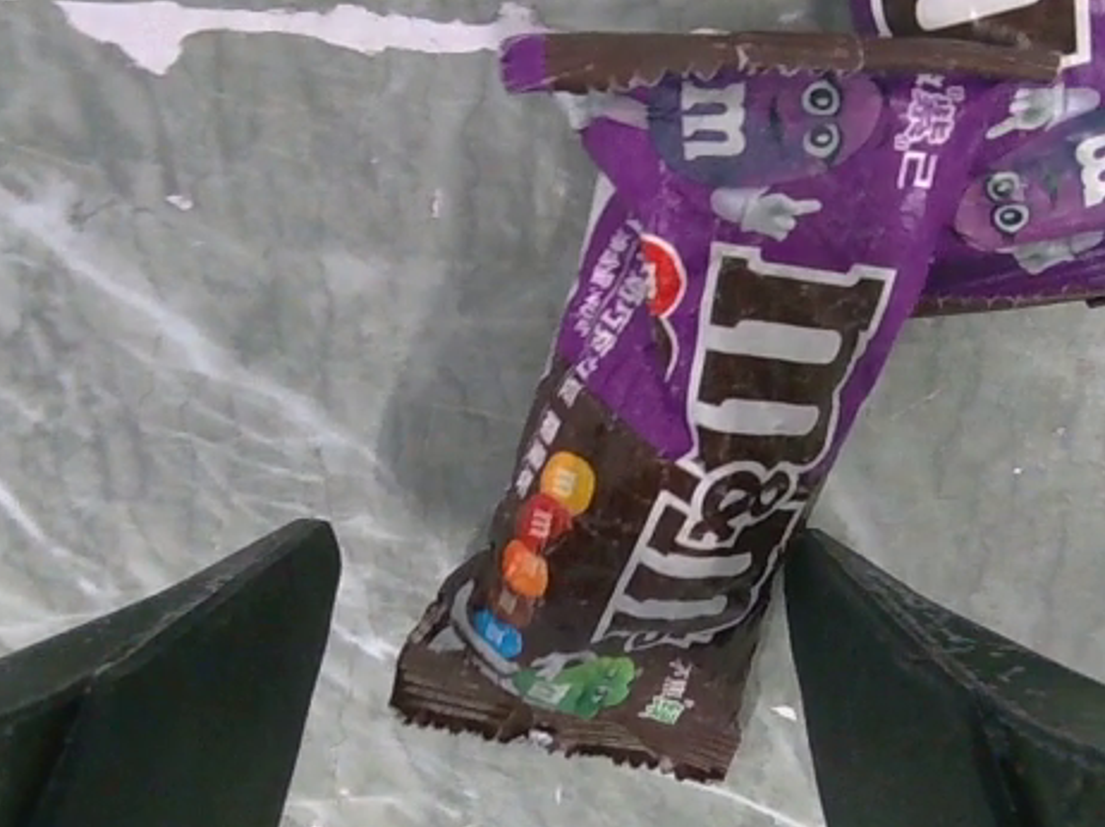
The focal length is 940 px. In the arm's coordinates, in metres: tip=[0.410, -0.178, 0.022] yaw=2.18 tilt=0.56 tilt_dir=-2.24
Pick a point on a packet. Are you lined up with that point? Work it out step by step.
Packet: pixel (771, 206)
Going straight down, the gripper lands at: (603, 556)
Offset right in the picture ≈ 0.024 m
Offset up in the picture ≈ 0.057 m
Picture right, in the arm's axes = (cos(yaw), sin(yaw)) = (cos(2.18), sin(2.18)) = (-0.572, 0.820)
Picture up, in the arm's axes = (-sin(yaw), cos(yaw)) = (-0.820, -0.572)
Move = offset right × picture right + offset up × picture up = 0.024 × (-0.572, 0.820) + 0.057 × (-0.820, -0.572) = (-0.060, -0.013) m
Goal = tip + move = (0.410, -0.178) + (-0.060, -0.013) = (0.350, -0.191) m
Distance to move = √((-0.060)² + (-0.013)²) = 0.061 m
Lined up (within 0.02 m)? 0.061 ≥ 0.02, so no
